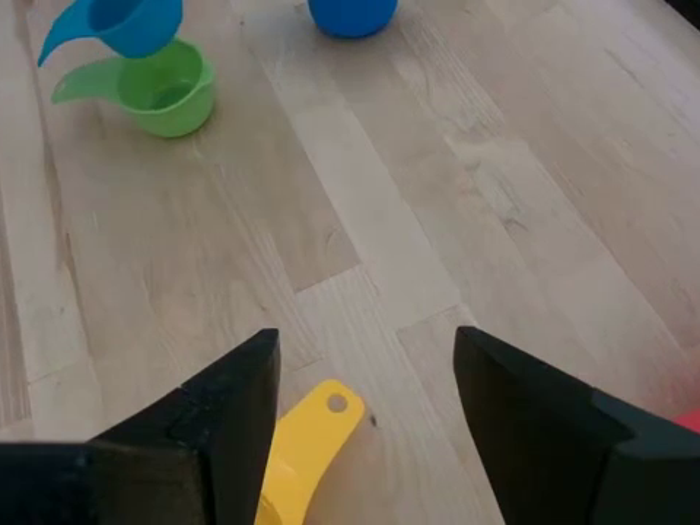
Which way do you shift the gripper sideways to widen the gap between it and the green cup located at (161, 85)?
right
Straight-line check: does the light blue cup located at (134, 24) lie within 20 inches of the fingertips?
yes
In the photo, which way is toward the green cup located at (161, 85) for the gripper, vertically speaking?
up
